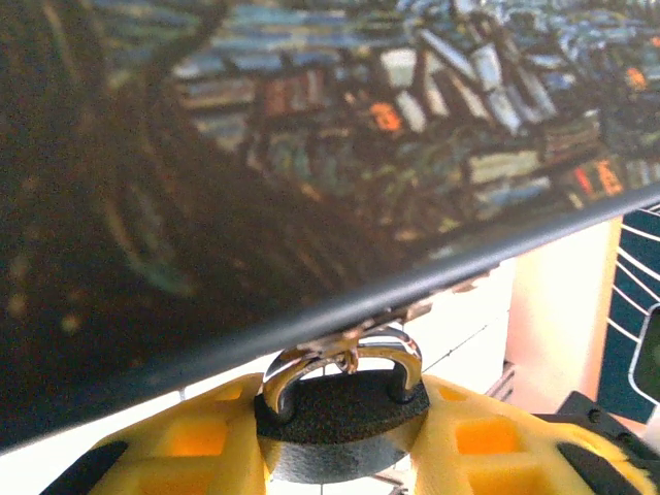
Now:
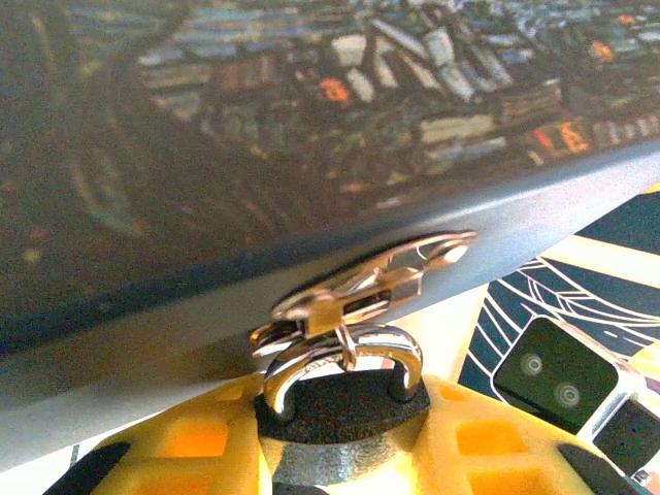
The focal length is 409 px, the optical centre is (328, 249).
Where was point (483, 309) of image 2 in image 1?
[618, 269]
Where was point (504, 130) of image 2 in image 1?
moved
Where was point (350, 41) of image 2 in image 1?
moved
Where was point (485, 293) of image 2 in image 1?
[616, 249]
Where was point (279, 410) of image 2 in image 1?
moved
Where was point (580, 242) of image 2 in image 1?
out of view
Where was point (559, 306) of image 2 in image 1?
out of view
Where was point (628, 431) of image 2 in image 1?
out of view
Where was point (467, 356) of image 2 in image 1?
[609, 325]
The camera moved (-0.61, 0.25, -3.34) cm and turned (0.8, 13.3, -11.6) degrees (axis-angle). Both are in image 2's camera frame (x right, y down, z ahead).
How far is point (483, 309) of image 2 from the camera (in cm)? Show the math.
Same point in image 1: (618, 269)
Lens distortion: small
Corrected for the turn = (618, 269) rotated by (-0.8, -13.3, 11.6) degrees = (486, 314)
Shift in y = 314 - 309 = 5 px, too small to triangulate
Estimated depth ≈ 63.6 cm
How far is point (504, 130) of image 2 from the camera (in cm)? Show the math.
Same point in image 1: it moved, so can't triangulate
Estimated depth ≈ 5.8 cm
